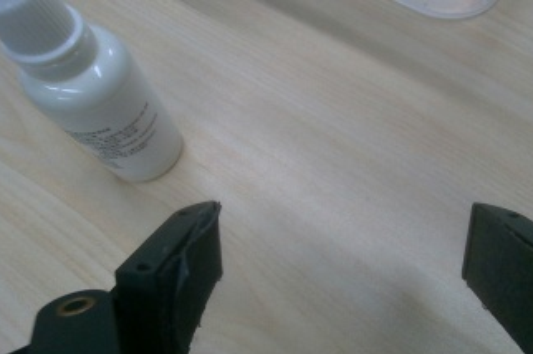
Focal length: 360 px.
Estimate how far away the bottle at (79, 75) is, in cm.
10.0
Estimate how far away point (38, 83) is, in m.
0.093
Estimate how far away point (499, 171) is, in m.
0.141
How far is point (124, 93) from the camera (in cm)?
10.3
